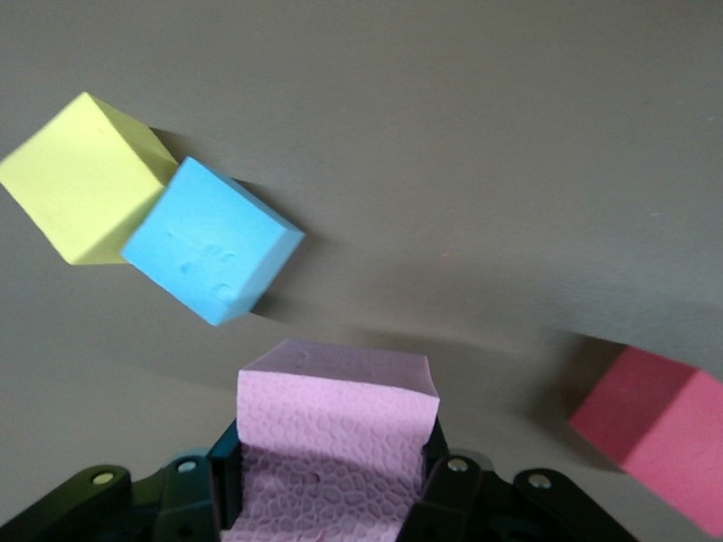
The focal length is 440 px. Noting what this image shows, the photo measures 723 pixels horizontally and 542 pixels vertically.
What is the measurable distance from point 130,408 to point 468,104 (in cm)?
28.6

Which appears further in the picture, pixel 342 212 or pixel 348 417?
pixel 342 212

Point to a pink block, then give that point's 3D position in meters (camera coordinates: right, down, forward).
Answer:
(333, 434), at (-0.009, 0.045, 0.124)

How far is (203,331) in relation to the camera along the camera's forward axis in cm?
27.7

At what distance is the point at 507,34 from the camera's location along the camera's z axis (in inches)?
10.29

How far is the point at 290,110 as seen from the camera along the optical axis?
26.8 cm

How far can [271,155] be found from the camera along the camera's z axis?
27.0 cm

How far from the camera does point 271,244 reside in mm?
213

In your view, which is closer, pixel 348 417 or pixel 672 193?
pixel 348 417

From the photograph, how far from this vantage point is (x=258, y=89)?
0.268 metres

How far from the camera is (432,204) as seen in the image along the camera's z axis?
0.268 metres

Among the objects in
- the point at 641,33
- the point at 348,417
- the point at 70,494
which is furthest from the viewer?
the point at 641,33

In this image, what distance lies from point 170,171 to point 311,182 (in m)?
0.080

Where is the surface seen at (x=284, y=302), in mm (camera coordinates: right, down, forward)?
(-51, 16, 274)

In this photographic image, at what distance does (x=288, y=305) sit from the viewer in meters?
0.274

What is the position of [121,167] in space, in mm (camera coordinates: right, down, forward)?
(-119, -53, 213)

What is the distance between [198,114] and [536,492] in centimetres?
26.9

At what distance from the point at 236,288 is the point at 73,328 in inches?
5.60
